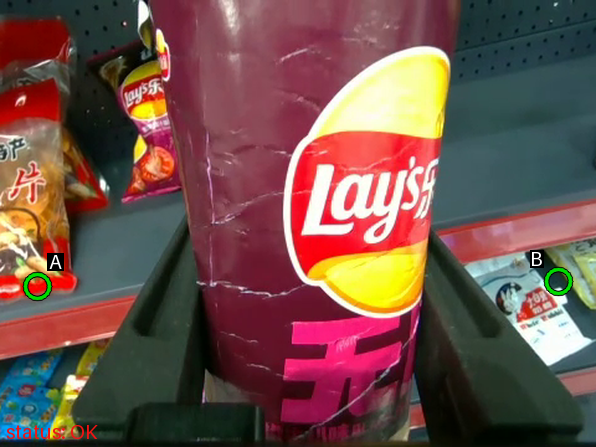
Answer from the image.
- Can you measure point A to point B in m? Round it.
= 0.85
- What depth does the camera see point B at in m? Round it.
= 0.78
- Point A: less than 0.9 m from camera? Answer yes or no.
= Yes.
